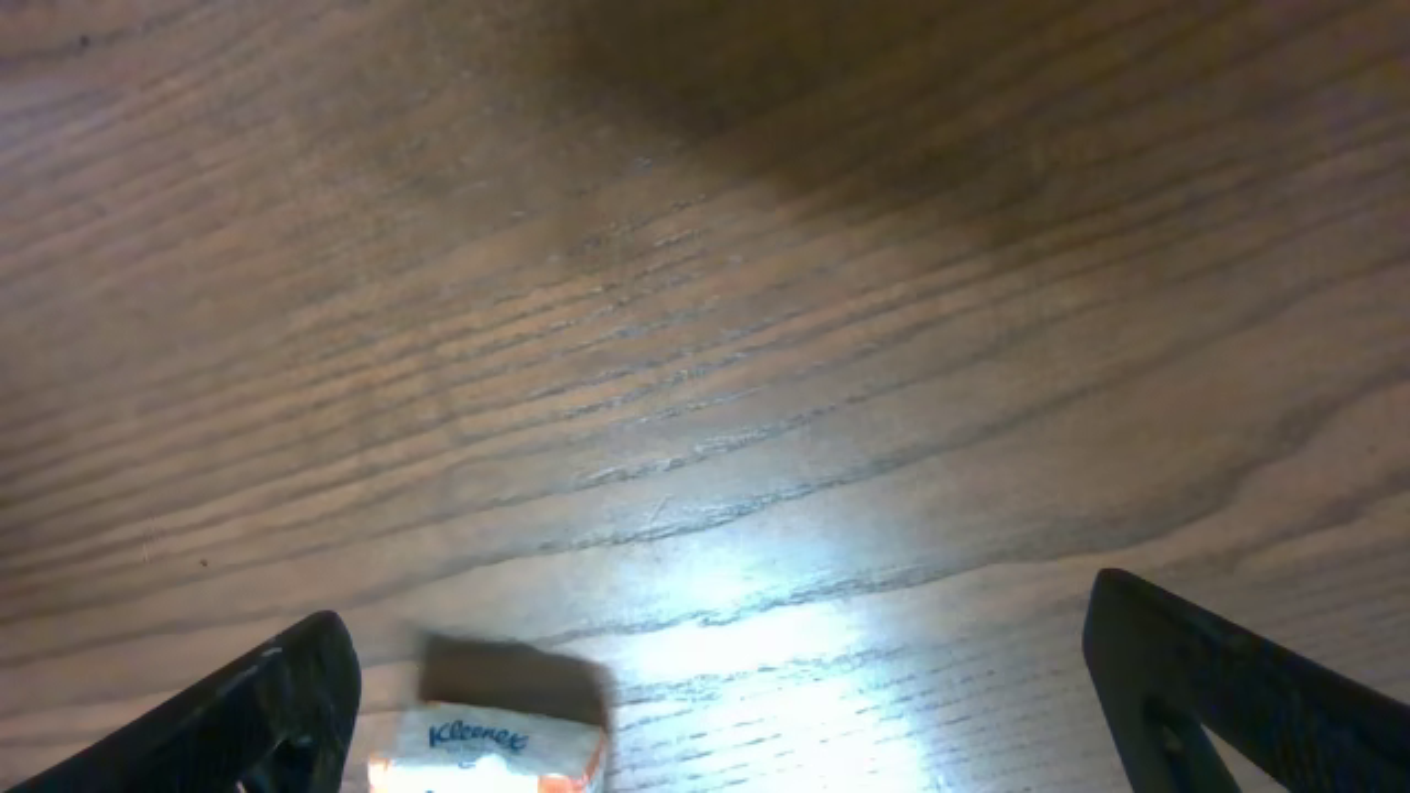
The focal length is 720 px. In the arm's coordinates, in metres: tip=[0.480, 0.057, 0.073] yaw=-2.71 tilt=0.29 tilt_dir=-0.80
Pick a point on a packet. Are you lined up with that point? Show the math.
Packet: at (487, 750)
Spot straight below the gripper: (733, 485)
Gap right in the image ≈ -0.060 m
Gap up in the image ≈ -0.069 m
Image right, in the arm's axes = (cos(yaw), sin(yaw)) = (cos(-2.71), sin(-2.71)) = (-0.908, -0.418)
Image up, in the arm's axes = (-sin(yaw), cos(yaw)) = (0.418, -0.908)
Move = gap right × image right + gap up × image up = -0.060 × (-0.908, -0.418) + (-0.069) × (0.418, -0.908) = (0.026, 0.088) m
New position = tip + move = (0.480, 0.057) + (0.026, 0.088) = (0.506, 0.145) m
Length of the move = √(0.026² + 0.088²) = 0.092 m
Lined up (within 0.02 m)? 0.092 ≥ 0.02, so no
